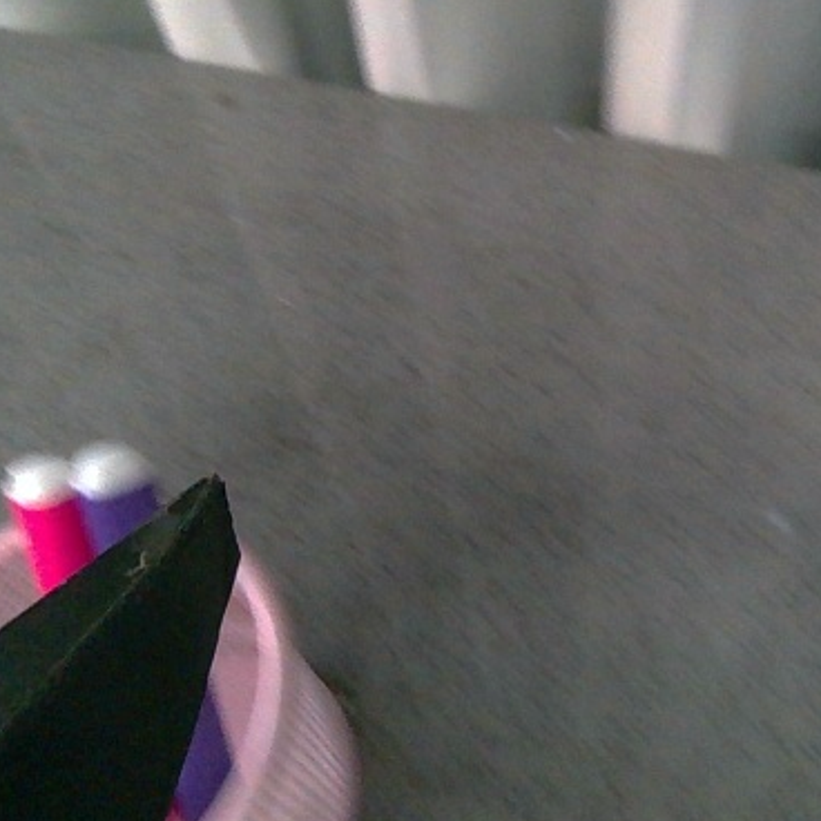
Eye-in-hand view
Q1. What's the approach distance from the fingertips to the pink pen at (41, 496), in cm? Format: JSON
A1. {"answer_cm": 6.4}

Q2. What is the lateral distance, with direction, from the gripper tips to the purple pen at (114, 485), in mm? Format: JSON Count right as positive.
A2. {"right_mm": -91}

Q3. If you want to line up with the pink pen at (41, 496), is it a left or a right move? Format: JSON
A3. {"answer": "left"}

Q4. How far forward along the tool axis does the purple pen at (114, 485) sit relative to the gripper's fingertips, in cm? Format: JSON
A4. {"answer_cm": 6.6}

